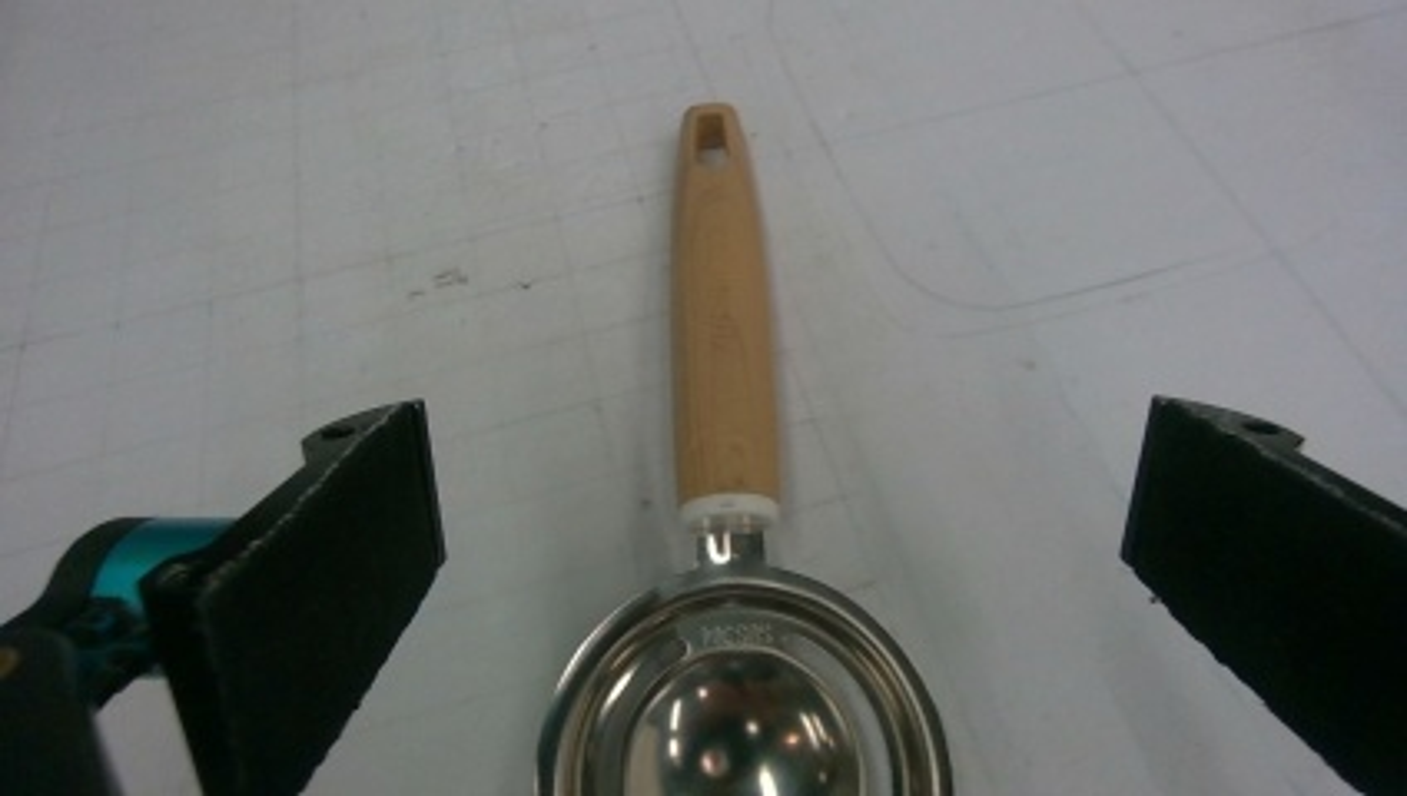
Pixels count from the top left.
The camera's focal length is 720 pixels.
range to the handle at (x=725, y=376) (millimetres): 154
gripper opening for the handle at (x=725, y=376) (millimetres): 21
